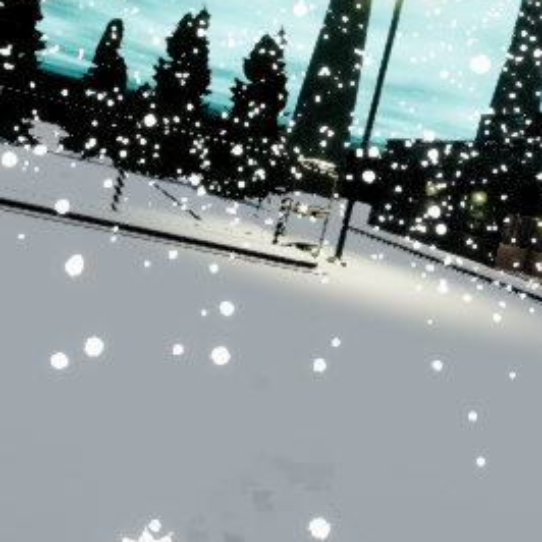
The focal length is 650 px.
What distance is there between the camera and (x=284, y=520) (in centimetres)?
545

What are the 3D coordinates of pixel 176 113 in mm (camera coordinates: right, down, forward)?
(-7459, -12488, 49114)

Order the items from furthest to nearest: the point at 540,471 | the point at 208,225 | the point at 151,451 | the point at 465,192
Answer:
the point at 465,192, the point at 208,225, the point at 540,471, the point at 151,451

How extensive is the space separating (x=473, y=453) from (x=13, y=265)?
7.75 meters

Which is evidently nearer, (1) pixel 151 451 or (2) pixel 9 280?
(1) pixel 151 451

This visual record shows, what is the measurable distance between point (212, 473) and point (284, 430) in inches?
59.2

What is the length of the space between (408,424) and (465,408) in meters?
1.75

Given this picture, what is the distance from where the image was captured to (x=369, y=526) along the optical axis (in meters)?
5.77

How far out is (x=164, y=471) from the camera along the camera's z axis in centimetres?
566

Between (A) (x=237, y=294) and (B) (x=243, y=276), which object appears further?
(B) (x=243, y=276)

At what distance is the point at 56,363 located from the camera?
206 inches

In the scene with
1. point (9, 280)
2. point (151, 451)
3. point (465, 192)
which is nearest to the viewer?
point (151, 451)

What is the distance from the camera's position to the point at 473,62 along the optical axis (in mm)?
5041

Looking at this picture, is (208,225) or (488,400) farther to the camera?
(208,225)

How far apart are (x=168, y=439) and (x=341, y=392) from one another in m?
3.38

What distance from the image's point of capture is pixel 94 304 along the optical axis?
399 inches

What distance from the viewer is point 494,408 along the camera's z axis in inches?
406

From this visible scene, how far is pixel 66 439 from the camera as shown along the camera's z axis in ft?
18.8

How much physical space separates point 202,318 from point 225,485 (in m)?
5.43

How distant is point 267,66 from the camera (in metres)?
44.4

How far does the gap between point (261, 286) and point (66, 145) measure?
38.2 metres

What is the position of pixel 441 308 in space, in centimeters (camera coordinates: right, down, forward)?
(475, 89, 1925)

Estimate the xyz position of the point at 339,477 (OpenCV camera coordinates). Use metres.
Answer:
(0.61, 1.86, 6.52)
